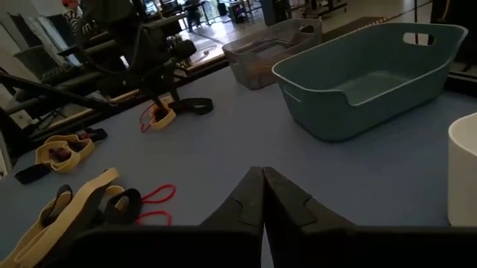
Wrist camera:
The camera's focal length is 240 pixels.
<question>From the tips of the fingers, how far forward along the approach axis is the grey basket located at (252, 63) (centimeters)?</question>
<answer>About 40.7 cm.</answer>
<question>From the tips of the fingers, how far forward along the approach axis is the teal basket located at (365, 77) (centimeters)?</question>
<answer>About 31.1 cm.</answer>
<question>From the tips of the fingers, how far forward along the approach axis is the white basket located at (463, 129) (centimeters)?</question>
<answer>About 5.1 cm.</answer>
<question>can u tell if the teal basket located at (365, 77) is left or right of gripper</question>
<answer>Looks like right.</answer>
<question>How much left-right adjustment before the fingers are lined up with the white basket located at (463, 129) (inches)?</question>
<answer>5.2 in right, more or less.</answer>
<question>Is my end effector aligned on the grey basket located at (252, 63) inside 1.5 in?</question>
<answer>Yep.</answer>
